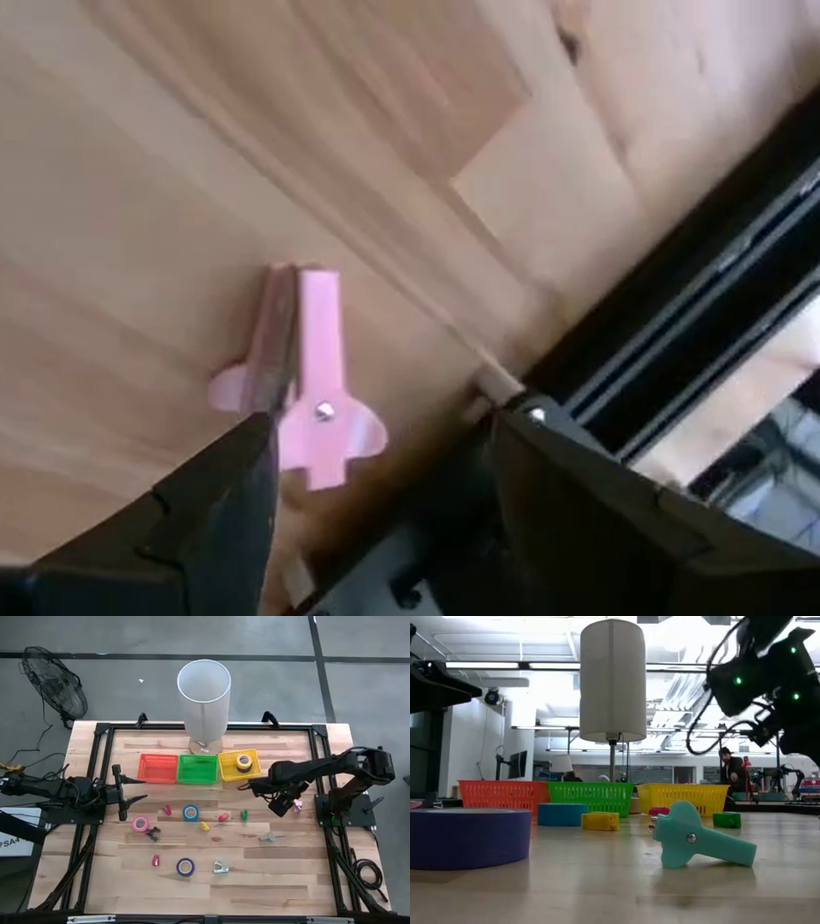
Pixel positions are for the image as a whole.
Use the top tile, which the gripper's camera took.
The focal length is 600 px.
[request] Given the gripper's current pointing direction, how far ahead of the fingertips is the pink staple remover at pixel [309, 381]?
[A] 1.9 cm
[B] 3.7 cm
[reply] [B]
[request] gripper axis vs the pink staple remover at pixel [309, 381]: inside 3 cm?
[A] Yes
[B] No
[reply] [A]
